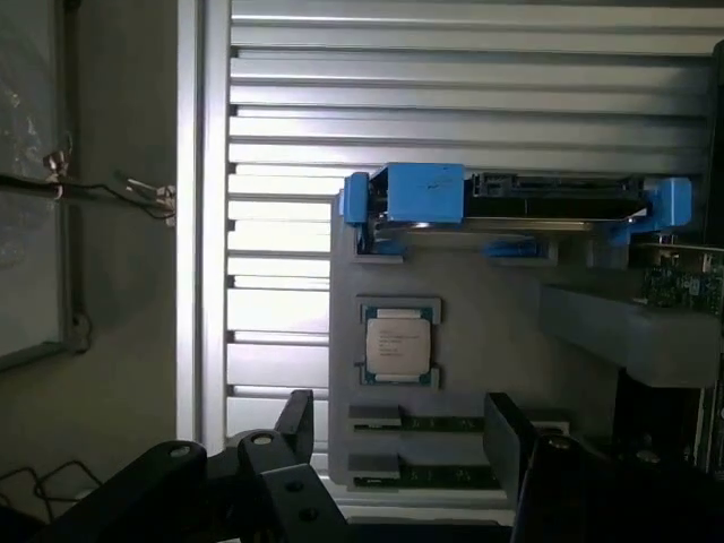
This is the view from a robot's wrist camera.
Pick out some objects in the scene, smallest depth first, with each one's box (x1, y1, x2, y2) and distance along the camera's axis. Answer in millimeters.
gray rectangular block: [540, 286, 721, 388], 171 mm
green circuit board: [643, 266, 724, 317], 260 mm
green circuit board: [354, 414, 484, 433], 304 mm
green circuit board: [354, 463, 500, 490], 305 mm
gray plastic tray: [329, 213, 617, 484], 309 mm

